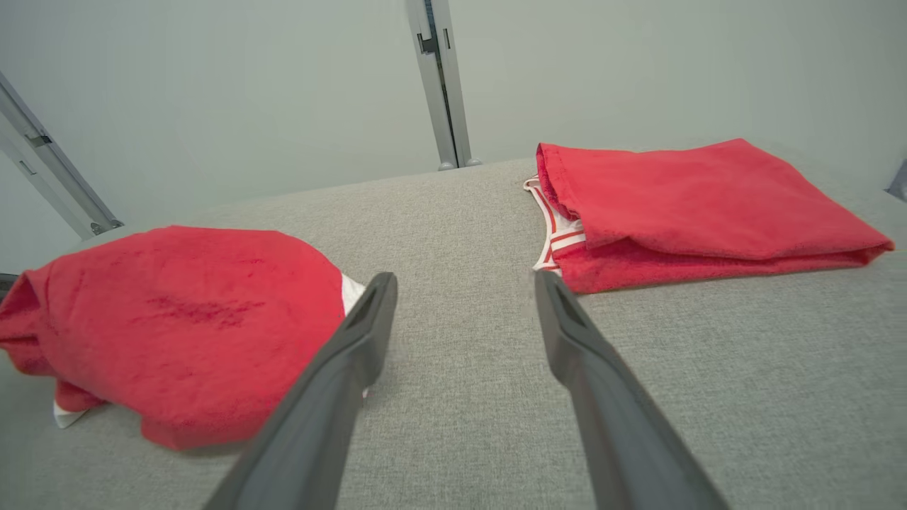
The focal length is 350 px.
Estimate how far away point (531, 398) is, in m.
0.19
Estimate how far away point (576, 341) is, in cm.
8.1
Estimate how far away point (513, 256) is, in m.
0.28
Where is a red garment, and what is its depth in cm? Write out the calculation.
Pixel: (174, 321)
Opposite edges: (172, 227), (172, 448)
Size in the image = 448 − 227 = 221 px
Actual size ≈ 13.7 cm
Depth = focal length × actual size ÷ size in the image = 350 × 13.7 ÷ 221 = 21.7 cm
